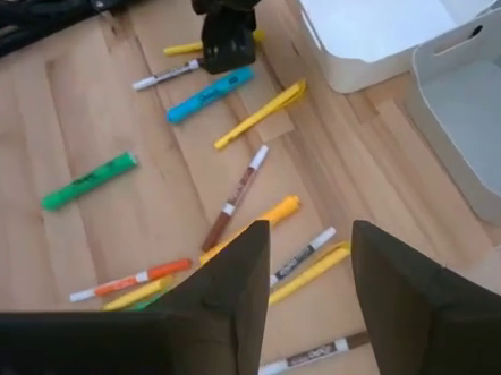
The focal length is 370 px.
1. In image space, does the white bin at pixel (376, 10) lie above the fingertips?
yes
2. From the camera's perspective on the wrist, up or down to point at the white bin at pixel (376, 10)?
up
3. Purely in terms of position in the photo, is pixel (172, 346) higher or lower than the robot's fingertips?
lower
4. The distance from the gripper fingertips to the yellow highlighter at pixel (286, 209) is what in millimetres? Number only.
282
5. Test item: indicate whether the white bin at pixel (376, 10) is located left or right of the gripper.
right
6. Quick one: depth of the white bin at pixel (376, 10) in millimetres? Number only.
476
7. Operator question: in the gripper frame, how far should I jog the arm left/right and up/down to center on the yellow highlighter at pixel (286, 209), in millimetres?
4 to the left; 117 down
